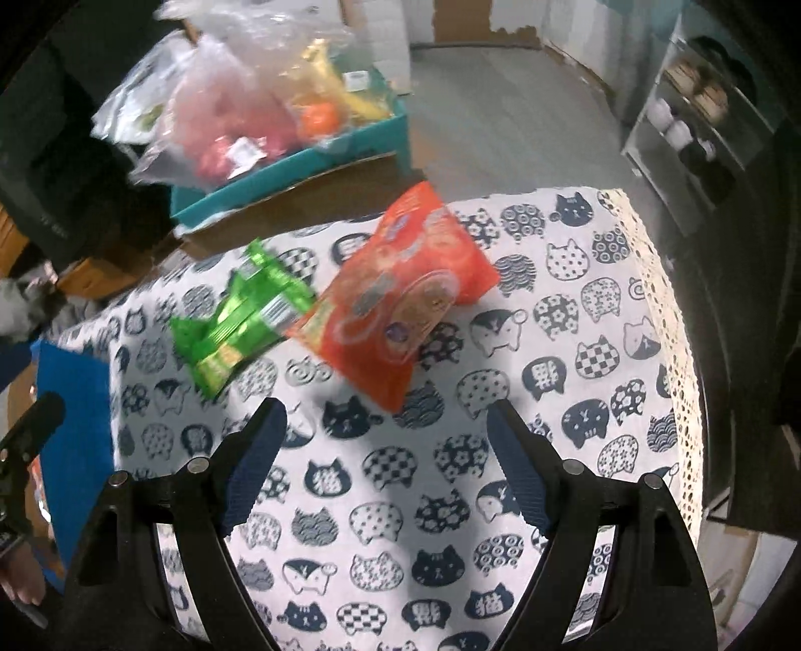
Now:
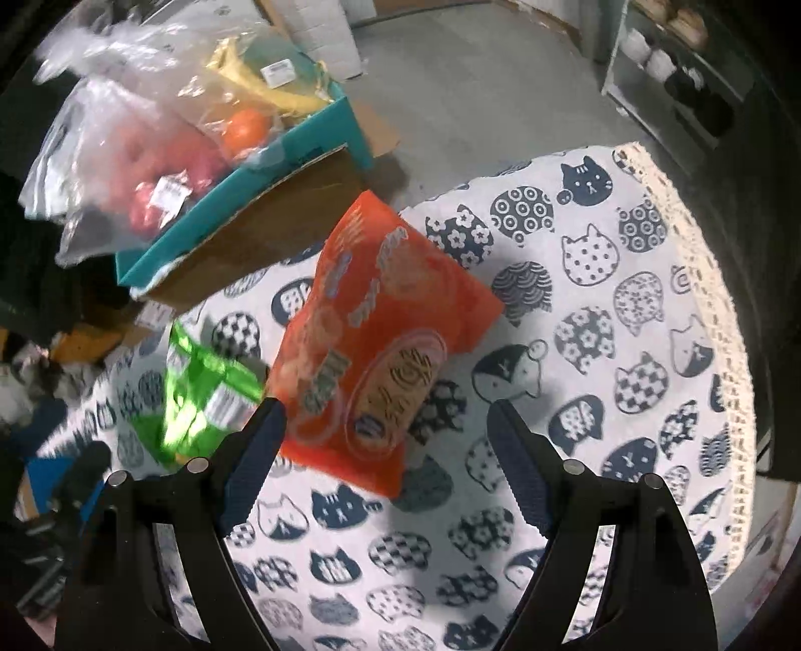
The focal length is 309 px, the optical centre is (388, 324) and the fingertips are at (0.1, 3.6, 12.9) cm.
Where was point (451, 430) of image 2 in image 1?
[449, 361]
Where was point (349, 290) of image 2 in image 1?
[403, 237]
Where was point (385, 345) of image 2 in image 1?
[422, 276]
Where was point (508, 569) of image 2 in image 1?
[479, 498]
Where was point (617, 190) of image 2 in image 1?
[596, 219]
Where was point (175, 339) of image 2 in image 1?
[250, 253]
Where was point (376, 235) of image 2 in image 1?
[427, 208]
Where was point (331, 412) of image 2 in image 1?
[371, 318]
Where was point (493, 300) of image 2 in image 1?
[494, 273]
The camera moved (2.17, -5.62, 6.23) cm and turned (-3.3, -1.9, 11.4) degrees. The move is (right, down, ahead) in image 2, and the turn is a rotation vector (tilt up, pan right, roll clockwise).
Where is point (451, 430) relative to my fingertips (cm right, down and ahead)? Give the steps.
Match in image 1: (449, 361)
Lens distortion: small
Corrected for the turn = (449, 361) rotated by (3.3, 1.9, -11.4) degrees = (464, 330)
Shift in y = 330 - 430 = -100 px
Pixels from centre = 330 - 324 = 6 px
Depth = (focal length * move down - pixels from centre * move ahead) / shift = (309 * (-5.62) - 6 * 6.23) / (-100) = (-1736.58 - 37.38) / (-100) = -1773.96 / (-100) = 17.7 cm
Right of the camera ~ 3.8 cm
Down from the camera ~ 6.5 cm
Offset = (right, down, depth) - fingertips = (3.8, 6.5, 17.7) - (0.1, 3.6, 12.9) = (3.7, 2.9, 4.8) cm
Between the fingers? no
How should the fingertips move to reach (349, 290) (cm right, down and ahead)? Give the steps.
Match in image 1: (403, 237)
Lens distortion: small
Corrected for the turn = (403, 237) rotated by (3.3, 1.9, -11.4) degrees = (394, 215)
Shift in y = 215 - 290 = -75 px
Pixels from centre = 215 - 324 = -109 px
Depth = (focal length * move down - pixels from centre * move ahead) / shift = (309 * (-5.62) - (-109) * 6.23) / (-75) = (-1736.58 - (-679.07)) / (-75) = -1057.51 / (-75) = 14.1 cm
Right of the camera = (x - centre x) * depth / focal length = (349 - 388) * 14.1 / 309 = -1.8 cm
Down from the camera = (y - centre y) * depth / focal length = (290 - 324) * 14.1 / 309 = -1.6 cm
Offset = (right, down, depth) - fingertips = (-1.8, -1.6, 14.1) - (0.1, 3.6, 12.9) = (-1.9, -5.2, 1.2) cm
Between the fingers? no
